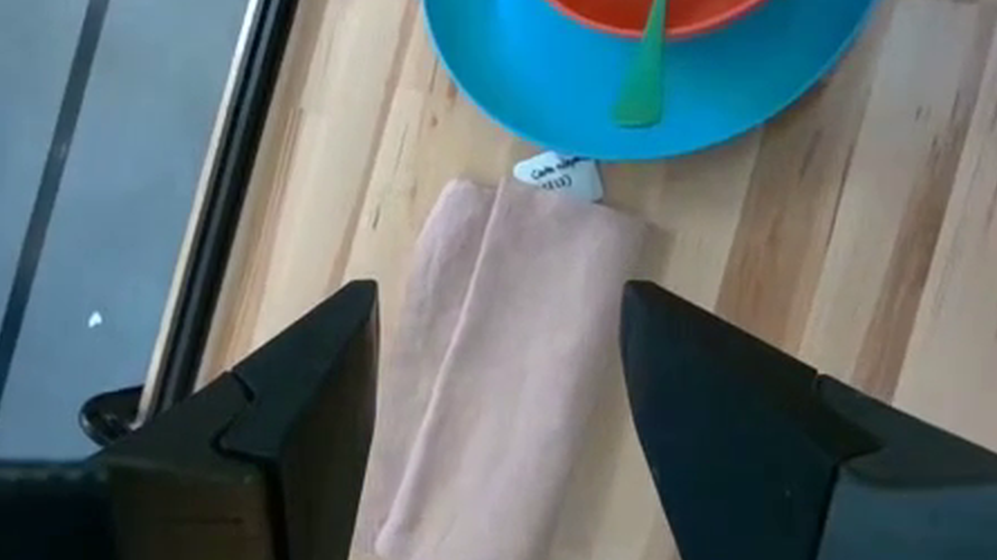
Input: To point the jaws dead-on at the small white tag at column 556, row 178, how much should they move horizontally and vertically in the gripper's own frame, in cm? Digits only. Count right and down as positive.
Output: (5.2, 8.0)
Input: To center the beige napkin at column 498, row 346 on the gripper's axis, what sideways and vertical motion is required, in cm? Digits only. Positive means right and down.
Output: (1.8, 17.1)
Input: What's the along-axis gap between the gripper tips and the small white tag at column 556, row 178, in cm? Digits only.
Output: 30.0
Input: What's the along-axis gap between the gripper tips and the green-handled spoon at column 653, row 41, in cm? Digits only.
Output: 23.4
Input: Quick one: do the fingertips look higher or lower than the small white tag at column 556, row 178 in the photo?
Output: Lower
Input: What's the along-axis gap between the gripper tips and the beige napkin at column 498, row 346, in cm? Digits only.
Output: 26.8
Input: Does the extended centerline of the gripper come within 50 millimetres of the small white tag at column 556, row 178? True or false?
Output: False
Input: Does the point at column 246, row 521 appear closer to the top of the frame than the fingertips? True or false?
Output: False
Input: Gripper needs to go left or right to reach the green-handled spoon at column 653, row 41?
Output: right
